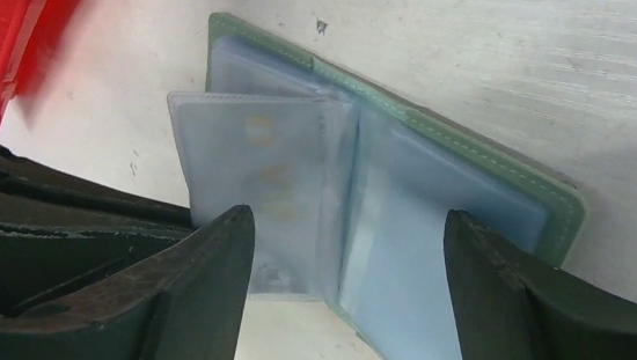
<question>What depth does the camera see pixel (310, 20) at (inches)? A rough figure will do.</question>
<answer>I'd say 7 inches.</answer>
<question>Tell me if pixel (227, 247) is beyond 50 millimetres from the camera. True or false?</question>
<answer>true</answer>
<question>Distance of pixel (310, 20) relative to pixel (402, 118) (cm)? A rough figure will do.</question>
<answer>The distance is about 5 centimetres.</answer>
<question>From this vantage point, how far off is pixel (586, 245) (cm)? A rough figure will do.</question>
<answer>Pixel (586, 245) sits about 13 centimetres away.</answer>
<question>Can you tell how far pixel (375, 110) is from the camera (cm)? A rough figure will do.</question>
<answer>Estimated at 16 centimetres.</answer>
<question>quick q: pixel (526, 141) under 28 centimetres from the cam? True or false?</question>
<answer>true</answer>
